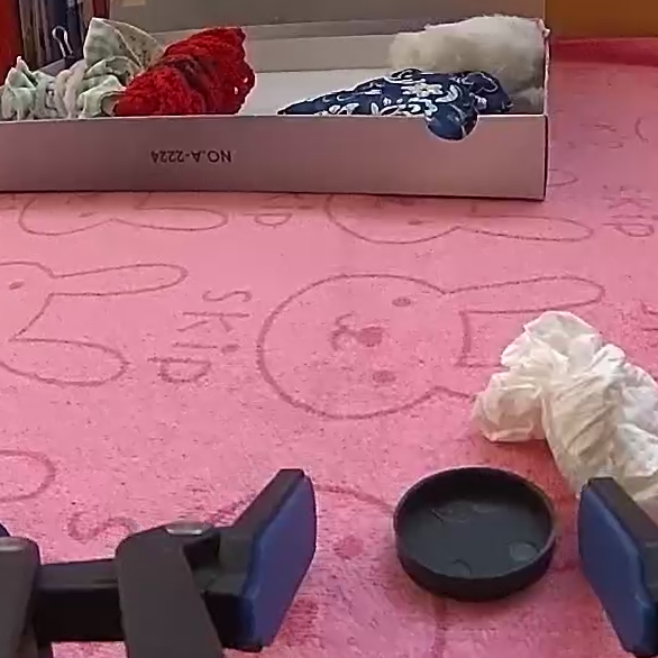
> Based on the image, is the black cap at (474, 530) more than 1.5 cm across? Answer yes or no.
yes
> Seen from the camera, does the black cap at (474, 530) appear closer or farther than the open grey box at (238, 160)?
closer
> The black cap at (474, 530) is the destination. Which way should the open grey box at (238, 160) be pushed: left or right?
right
